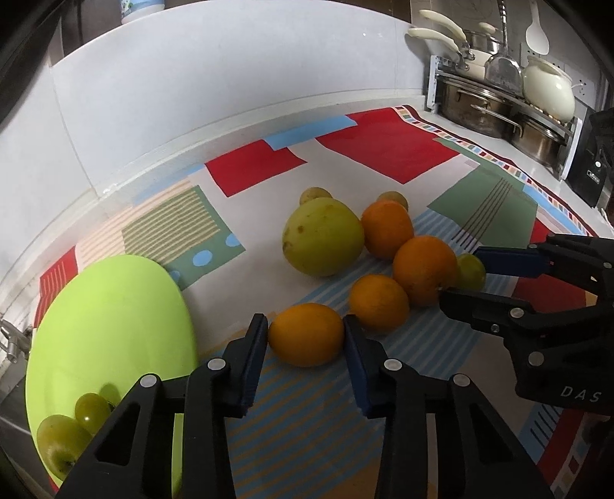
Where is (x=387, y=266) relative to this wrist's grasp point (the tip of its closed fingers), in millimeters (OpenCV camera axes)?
(59, -31, 28)

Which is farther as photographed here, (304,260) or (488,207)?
(488,207)

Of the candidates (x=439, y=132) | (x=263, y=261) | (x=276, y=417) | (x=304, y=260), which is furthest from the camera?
(x=439, y=132)

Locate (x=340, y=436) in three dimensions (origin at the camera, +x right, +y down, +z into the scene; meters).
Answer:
(0.018, 0.086, 0.091)

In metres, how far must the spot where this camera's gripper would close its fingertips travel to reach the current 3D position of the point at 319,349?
0.029

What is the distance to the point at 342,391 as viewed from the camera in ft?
0.352

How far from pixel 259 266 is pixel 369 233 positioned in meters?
0.080

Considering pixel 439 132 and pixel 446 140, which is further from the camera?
pixel 439 132

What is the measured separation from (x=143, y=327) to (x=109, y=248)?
0.141m

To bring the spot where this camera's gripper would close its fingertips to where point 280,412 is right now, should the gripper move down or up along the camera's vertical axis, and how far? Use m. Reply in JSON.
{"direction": "down", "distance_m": 0.042}

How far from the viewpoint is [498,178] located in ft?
0.780

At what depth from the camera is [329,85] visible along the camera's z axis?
1.055 feet

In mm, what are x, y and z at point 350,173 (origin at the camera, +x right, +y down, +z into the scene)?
(52, -97, 246)

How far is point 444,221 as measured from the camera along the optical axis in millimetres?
184

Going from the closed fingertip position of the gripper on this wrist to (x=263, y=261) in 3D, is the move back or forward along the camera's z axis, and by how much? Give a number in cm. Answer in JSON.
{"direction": "forward", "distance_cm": 4.0}

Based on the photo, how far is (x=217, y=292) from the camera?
0.155 m

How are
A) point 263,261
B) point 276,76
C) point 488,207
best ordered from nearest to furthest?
point 263,261 → point 488,207 → point 276,76

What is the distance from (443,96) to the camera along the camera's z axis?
1.342 feet

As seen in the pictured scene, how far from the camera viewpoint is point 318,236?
0.420ft

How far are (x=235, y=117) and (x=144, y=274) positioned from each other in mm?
245

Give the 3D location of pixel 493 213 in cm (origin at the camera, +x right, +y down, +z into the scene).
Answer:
(20.4, -5.1, 18.9)

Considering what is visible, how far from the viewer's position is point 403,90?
1.368 ft

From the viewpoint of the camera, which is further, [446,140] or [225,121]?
[446,140]

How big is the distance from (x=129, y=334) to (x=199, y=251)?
0.294ft

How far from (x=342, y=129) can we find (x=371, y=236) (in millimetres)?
255

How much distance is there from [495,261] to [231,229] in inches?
8.26

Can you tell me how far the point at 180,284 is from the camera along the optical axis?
0.531 ft
